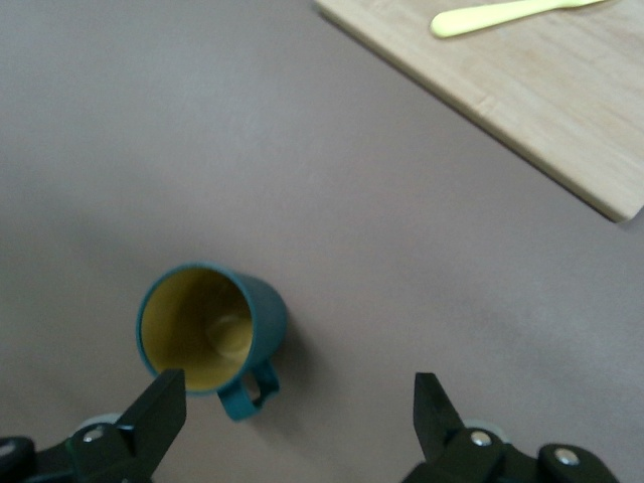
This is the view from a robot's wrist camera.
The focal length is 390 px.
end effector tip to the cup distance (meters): 0.197
